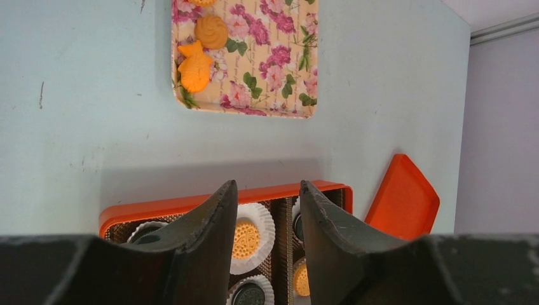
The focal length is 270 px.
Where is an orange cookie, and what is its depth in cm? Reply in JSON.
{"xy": [248, 234], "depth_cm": 35.8}
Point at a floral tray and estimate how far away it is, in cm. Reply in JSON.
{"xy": [264, 70], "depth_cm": 37.8}
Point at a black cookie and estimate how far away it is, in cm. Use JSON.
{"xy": [248, 289], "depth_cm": 36.0}
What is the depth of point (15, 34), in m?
0.243
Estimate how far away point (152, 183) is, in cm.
30.8
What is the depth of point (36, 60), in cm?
25.1
